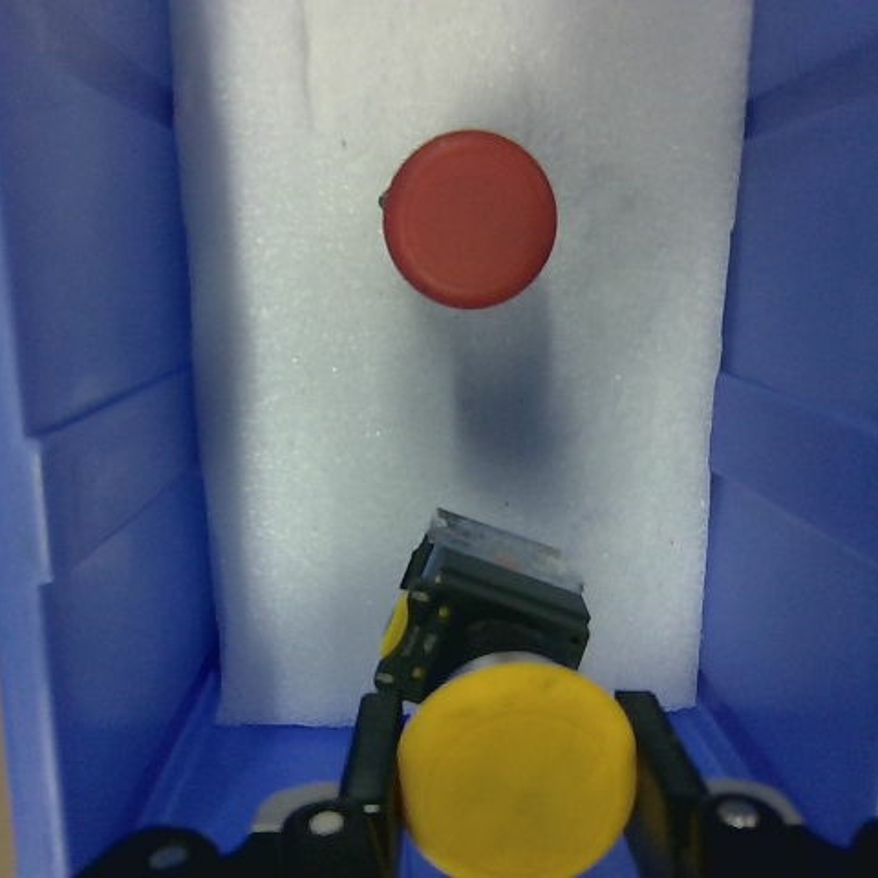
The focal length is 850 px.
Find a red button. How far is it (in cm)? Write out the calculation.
Position in the image: (469, 211)
Endpoints: (470, 130), (470, 308)
Size in pixels = 308 - 130 = 178 px
Actual size ≈ 3.8 cm
Depth = focal length * actual size / size in pixels = 850 * 3.8 / 178 = 18.1 cm
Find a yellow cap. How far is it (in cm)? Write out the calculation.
Position in the image: (518, 750)
Endpoints: (399, 770), (633, 770)
Size in pixels = 633 - 399 = 234 px
Actual size ≈ 3.6 cm
Depth = focal length * actual size / size in pixels = 850 * 3.6 / 234 = 13.1 cm
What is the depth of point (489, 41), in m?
0.253
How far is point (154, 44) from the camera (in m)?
0.237
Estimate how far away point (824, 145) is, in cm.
21.3
